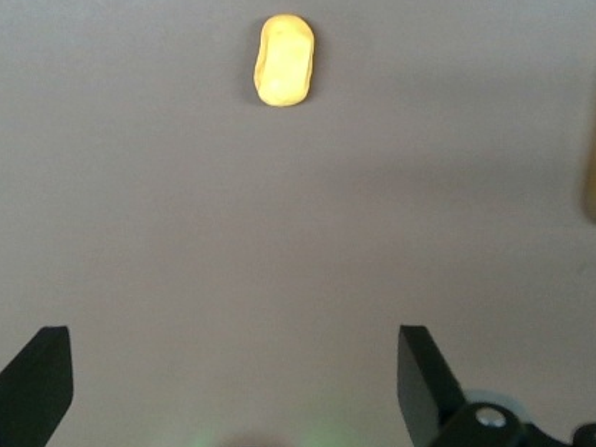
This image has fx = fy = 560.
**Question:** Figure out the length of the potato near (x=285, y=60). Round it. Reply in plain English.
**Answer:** I make the potato near (x=285, y=60) about 0.09 m.

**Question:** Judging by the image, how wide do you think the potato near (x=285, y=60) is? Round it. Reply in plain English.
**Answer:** Roughly 0.06 m.

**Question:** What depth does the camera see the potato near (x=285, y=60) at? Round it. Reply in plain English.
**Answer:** It's 0.55 m away.

